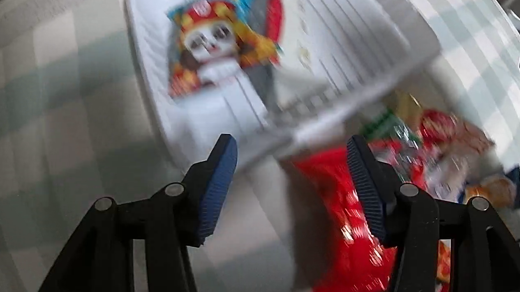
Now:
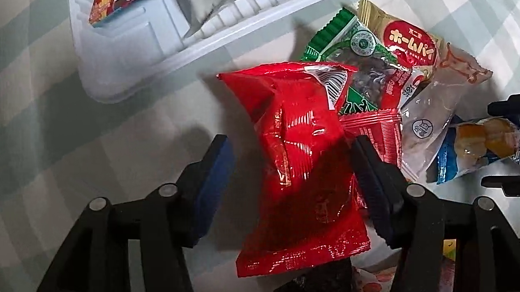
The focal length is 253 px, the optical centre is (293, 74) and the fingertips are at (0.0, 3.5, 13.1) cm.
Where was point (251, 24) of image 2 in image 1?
[321, 113]
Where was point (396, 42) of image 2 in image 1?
[425, 126]
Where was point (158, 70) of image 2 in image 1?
[243, 152]
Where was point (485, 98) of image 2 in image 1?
[490, 163]
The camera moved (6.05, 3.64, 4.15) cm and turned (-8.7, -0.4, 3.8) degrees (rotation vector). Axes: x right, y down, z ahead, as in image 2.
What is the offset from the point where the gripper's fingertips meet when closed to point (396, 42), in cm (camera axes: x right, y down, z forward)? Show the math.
In image 1: (425, 126)
Lens distortion: too large to triangulate
Depth ≈ 19.0 cm
Right of the camera ≈ 8.3 cm
Down from the camera ≈ -2.6 cm
Offset = (right, down, depth) − fingertips = (8.3, -2.6, 19.0) − (0.0, 3.5, 13.1) = (8.3, -6.1, 5.9) cm
Between the fingers? no
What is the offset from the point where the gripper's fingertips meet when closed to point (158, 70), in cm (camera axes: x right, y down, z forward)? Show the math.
In image 1: (243, 152)
Lens distortion: too large to triangulate
Depth ≈ 13.9 cm
Right of the camera ≈ -8.3 cm
Down from the camera ≈ -0.3 cm
Offset = (right, down, depth) − fingertips = (-8.3, -0.3, 13.9) − (0.0, 3.5, 13.1) = (-8.3, -3.8, 0.8) cm
Between the fingers? no
